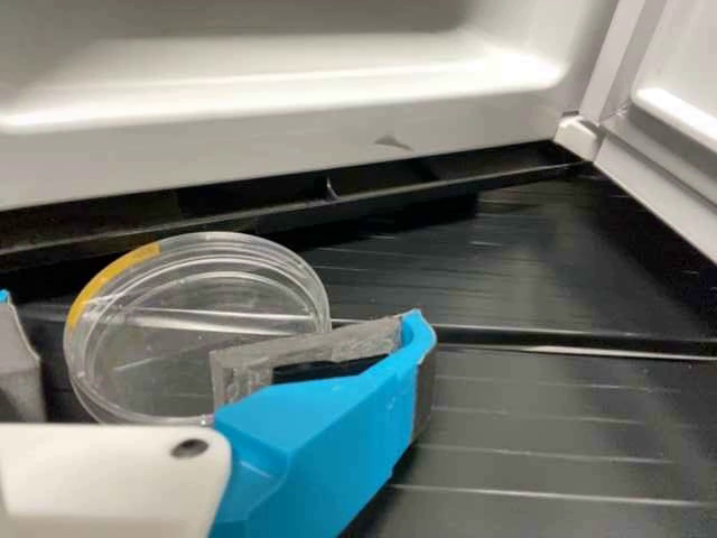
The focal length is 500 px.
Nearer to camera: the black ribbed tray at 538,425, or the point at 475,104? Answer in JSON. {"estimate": "black ribbed tray at 538,425"}
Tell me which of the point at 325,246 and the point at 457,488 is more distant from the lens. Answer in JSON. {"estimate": "point at 325,246"}
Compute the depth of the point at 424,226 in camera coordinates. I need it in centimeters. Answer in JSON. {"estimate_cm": 29.5}
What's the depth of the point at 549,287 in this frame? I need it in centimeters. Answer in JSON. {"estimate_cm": 25.8}
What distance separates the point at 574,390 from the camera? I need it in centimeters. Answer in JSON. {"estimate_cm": 20.7}
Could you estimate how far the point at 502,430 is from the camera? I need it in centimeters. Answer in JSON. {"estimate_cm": 19.0}
